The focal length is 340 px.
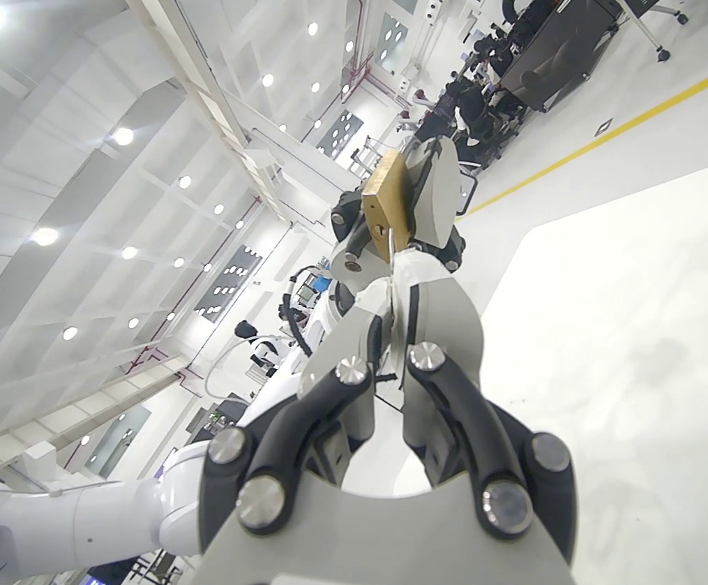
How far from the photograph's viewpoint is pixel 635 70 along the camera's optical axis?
6.979 ft

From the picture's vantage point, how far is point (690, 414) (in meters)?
0.249

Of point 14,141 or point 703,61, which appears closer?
point 703,61

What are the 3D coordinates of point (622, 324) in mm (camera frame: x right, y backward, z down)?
(308, -360, 36)

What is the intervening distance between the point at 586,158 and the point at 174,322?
6.856 m

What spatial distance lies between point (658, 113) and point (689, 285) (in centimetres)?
211.2

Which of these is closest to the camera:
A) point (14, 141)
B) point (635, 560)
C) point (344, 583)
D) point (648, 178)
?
point (344, 583)

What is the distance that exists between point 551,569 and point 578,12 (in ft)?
14.113

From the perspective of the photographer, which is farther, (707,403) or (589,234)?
(589,234)

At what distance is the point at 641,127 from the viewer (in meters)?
1.696

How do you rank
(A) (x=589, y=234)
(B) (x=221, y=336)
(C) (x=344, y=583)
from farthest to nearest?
(B) (x=221, y=336) → (A) (x=589, y=234) → (C) (x=344, y=583)

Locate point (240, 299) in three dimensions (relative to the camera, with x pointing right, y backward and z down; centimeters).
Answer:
(-212.3, -653.6, 10.0)

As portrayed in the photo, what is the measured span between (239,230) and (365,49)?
4261 millimetres

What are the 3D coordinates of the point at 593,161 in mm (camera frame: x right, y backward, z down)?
(1560, -1998, -852)

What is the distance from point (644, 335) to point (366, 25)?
7.399 metres

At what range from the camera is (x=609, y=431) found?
31.0 cm

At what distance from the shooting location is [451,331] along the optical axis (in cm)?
10.4

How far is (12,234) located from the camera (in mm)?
3101

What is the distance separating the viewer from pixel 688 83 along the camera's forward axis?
149.2cm

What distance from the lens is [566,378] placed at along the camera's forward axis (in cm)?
39.4

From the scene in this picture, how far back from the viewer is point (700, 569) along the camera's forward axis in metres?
0.192

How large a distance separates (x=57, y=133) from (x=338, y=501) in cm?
415.7

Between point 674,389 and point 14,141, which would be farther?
point 14,141
